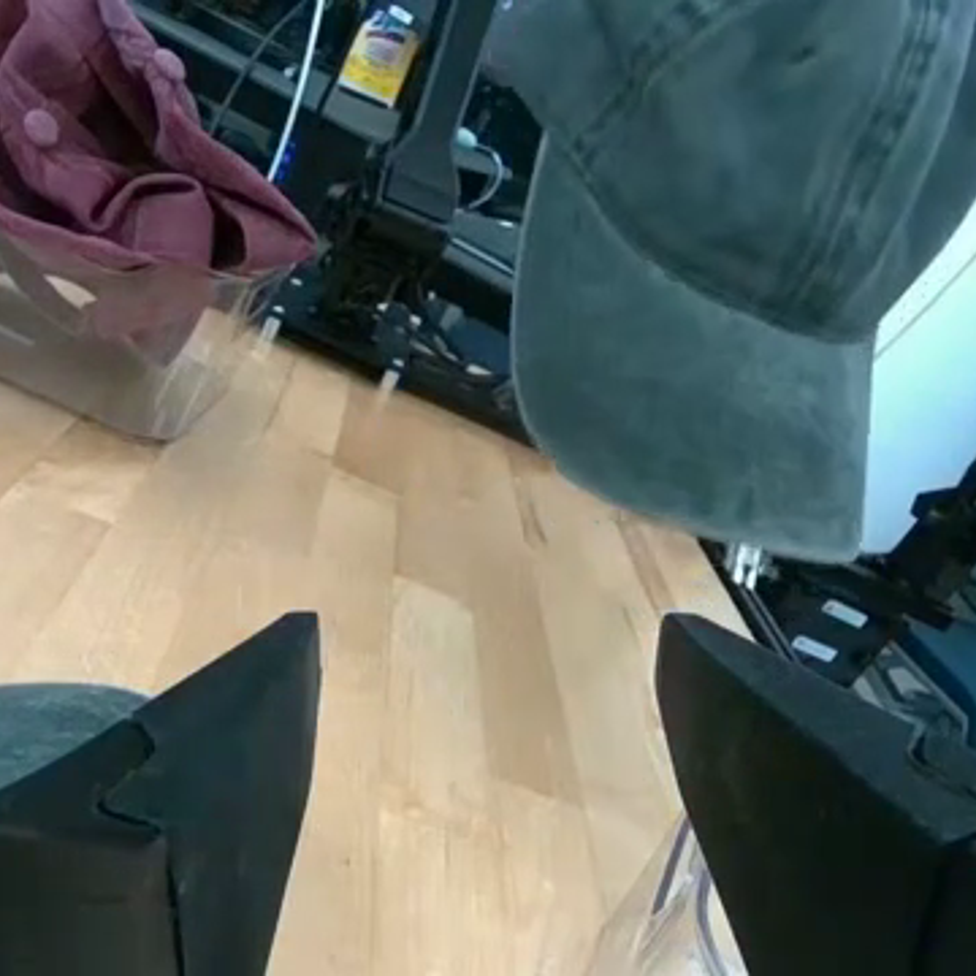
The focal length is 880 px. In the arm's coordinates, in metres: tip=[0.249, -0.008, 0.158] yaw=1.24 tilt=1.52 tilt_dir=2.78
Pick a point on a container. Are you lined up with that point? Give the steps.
Container: pixel (31, 323)
Going straight down, the gripper lands: below the picture
Error right in the picture ≈ -0.167 m
Error up in the picture ≈ 0.379 m
Picture right, in the arm's axes = (cos(yaw), sin(yaw)) = (cos(1.24), sin(1.24)) = (0.325, 0.946)
Picture up, in the arm's axes = (-sin(yaw), cos(yaw)) = (-0.946, 0.325)
Move = error right × picture right + error up × picture up = -0.167 × (0.325, 0.946) + 0.379 × (-0.946, 0.325) = (-0.413, -0.035) m
Goal = tip + move = (0.249, -0.008) + (-0.413, -0.035) = (-0.164, -0.043) m
Distance to move = √((-0.413)² + (-0.035)²) = 0.414 m
Lined up (within 0.02 m)? 0.414 ≥ 0.02, so no
